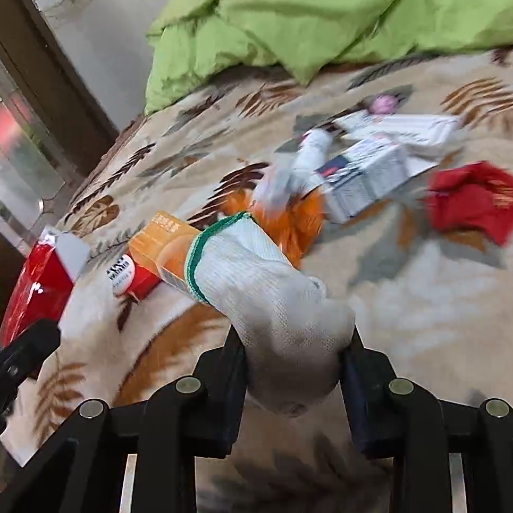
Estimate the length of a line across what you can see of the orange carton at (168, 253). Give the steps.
Physical size ≈ 5.1 cm
Endpoints: (157, 274), (187, 223)
Apparent size = √((187 - 157)² + (274 - 223)²) = 59 px
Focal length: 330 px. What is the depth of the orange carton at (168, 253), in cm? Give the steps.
Distance = focal length · physical size / apparent size = 330 · 5.1 / 59 = 28.5 cm
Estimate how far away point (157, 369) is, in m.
0.22
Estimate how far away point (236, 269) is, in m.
0.12
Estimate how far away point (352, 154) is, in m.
0.27
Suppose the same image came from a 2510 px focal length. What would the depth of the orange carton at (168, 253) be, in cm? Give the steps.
Distance = focal length · physical size / apparent size = 2510 · 5.1 / 59 = 217.0 cm
